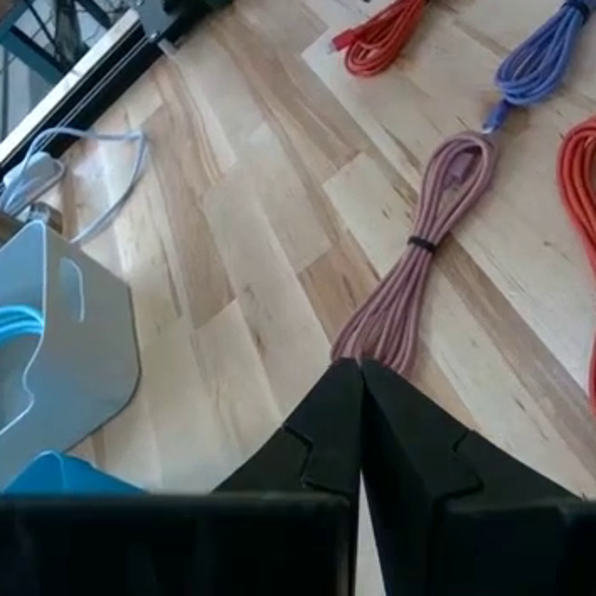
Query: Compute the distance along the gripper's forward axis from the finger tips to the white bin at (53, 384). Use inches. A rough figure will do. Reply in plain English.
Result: Close to 8 in.
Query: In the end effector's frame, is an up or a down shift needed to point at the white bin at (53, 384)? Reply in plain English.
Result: It's down.
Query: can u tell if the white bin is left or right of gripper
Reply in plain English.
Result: Left.
